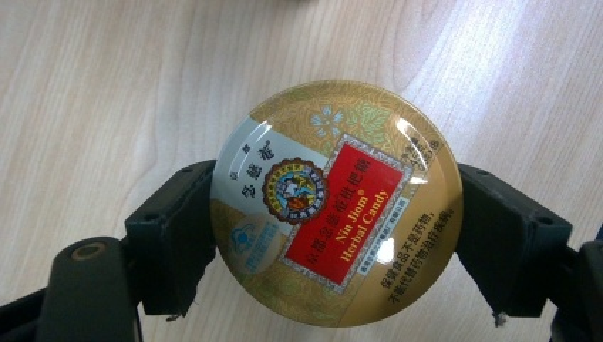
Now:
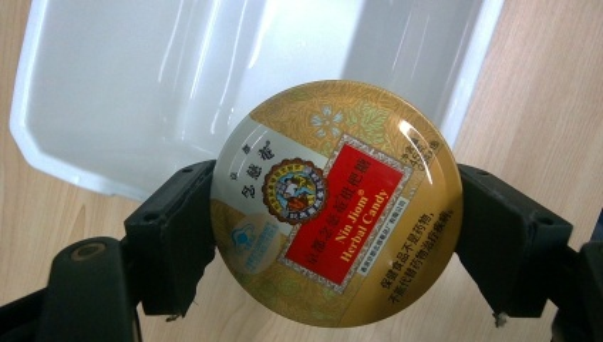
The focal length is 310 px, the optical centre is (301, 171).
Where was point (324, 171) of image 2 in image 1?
moved
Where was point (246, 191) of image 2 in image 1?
moved
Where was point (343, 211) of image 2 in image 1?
moved
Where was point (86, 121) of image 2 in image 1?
out of view
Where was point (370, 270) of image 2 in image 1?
moved
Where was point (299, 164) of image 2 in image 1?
moved
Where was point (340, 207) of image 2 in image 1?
moved
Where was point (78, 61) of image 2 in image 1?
out of view
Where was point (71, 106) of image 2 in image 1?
out of view
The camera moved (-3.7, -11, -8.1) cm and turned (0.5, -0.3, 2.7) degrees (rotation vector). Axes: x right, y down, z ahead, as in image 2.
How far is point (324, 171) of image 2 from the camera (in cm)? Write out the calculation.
In image 1: it moved, so can't triangulate
Depth ≈ 8.3 cm
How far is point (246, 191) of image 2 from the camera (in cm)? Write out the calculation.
In image 1: it moved, so can't triangulate
Depth ≈ 8.6 cm
